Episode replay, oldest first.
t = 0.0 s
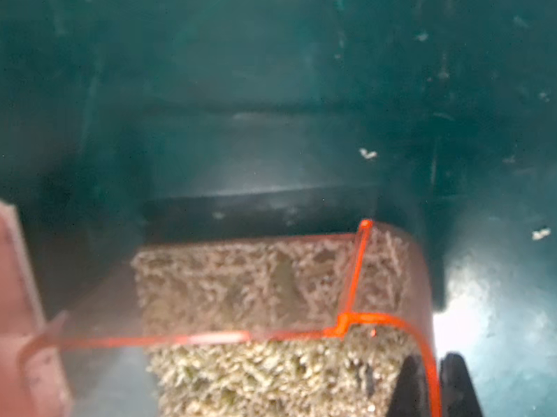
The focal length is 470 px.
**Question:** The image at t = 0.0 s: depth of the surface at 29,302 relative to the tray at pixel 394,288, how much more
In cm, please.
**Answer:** The surface at 29,302 is farther by 3 cm.

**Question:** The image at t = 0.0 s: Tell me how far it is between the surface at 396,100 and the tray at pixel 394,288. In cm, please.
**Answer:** Roughly 3 cm.

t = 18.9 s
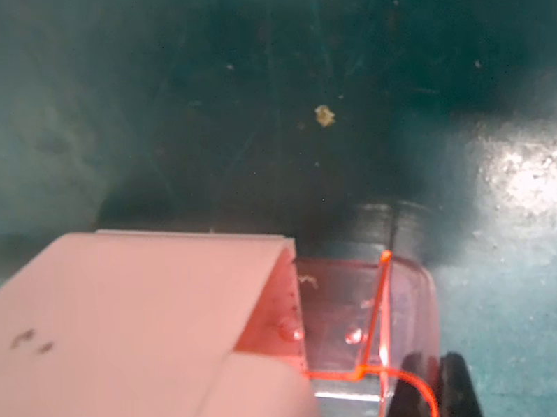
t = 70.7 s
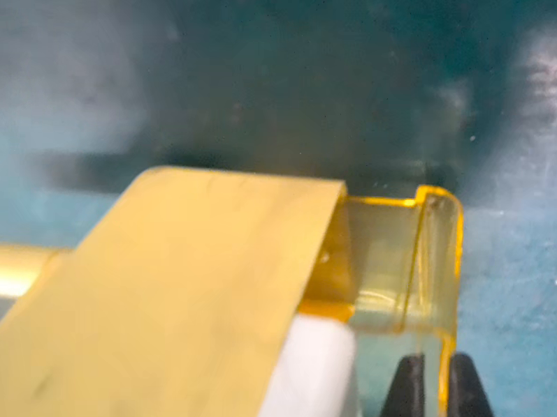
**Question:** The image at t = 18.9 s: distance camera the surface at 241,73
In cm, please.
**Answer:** Close to 10 cm.

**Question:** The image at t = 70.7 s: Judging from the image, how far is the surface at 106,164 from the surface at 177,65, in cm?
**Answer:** Looks like 4 cm.

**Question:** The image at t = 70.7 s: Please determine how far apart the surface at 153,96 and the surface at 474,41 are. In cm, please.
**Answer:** They're about 7 cm apart.

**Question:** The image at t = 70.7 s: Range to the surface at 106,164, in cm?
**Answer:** Close to 14 cm.

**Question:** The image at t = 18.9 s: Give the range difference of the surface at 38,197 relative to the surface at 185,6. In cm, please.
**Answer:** About 4 cm further away.

